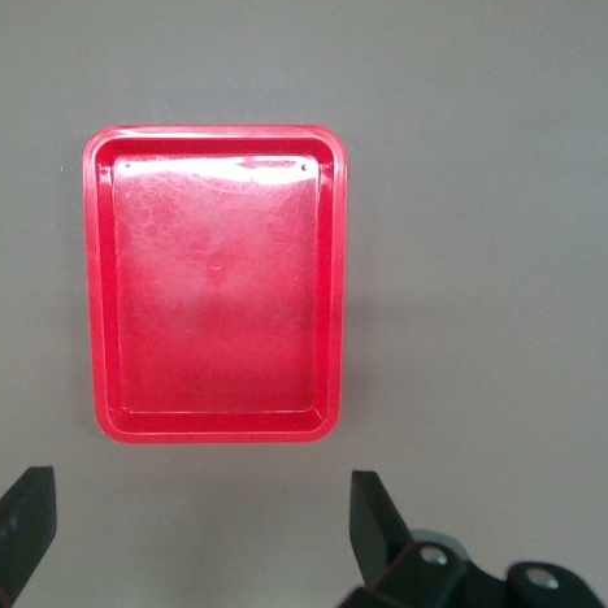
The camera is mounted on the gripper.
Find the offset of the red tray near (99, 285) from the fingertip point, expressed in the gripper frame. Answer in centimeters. 13.2 cm to the left, 3.2 cm up, 36.1 cm forward.
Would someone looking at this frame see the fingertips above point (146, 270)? No.
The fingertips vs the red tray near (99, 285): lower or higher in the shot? Lower.
